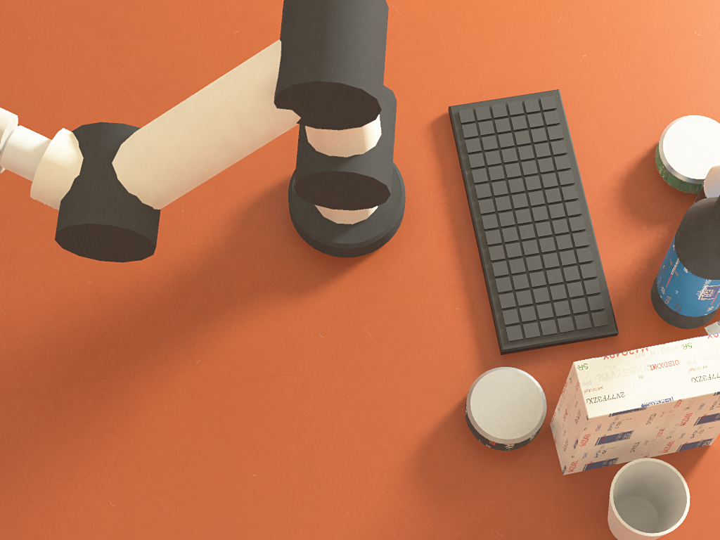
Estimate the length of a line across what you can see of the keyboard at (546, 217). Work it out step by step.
True size ~ 13.1 cm
Edge pixels: (474, 233), (588, 209)
Size in the image = sqrt((588 - 474)**2 + (233 - 209)**2) = 116 px
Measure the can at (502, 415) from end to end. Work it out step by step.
True size ~ 8.8 cm
Edge pixels: (492, 448), (518, 369)
Size in the image = sqrt((518 - 492)**2 + (448 - 369)**2) = 83 px
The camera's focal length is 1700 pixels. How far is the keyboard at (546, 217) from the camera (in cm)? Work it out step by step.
Distance = focal length * true size / size in the image = 1700 * 13.1 / 116 = 192.0 cm
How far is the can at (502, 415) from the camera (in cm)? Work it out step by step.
Distance = focal length * true size / size in the image = 1700 * 8.8 / 83 = 180.2 cm
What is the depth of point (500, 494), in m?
1.789
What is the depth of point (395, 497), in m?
1.788
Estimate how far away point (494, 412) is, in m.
1.785
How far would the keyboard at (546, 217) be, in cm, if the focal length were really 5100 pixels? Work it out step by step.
Distance = focal length * true size / size in the image = 5100 * 13.1 / 116 = 575.9 cm
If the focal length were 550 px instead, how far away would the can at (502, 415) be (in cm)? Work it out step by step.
Distance = focal length * true size / size in the image = 550 * 8.8 / 83 = 58.3 cm
